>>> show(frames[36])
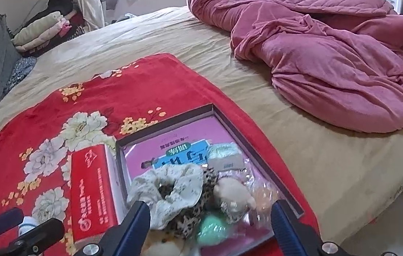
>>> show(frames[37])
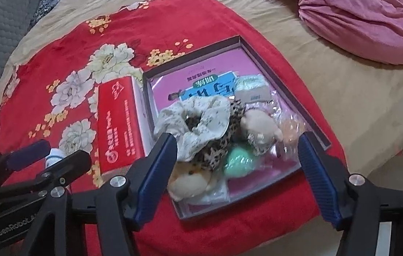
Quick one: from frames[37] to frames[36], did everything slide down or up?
down

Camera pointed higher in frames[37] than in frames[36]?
no

